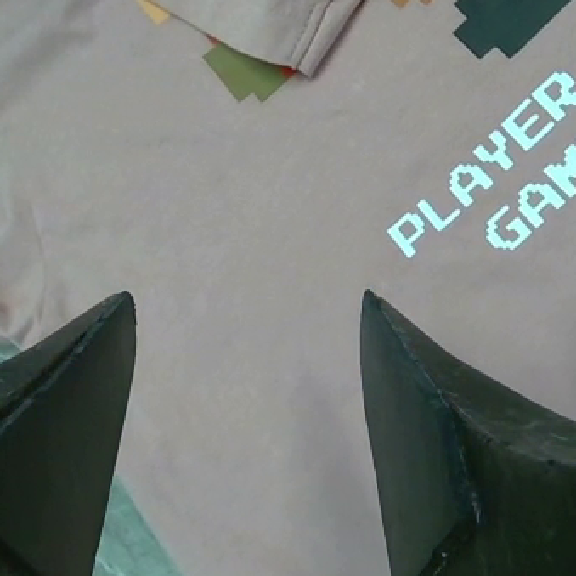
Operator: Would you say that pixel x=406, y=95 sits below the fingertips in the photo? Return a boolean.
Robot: False
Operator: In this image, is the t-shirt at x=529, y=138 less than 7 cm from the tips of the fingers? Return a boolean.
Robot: False
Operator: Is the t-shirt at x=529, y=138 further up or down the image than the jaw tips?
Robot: Up
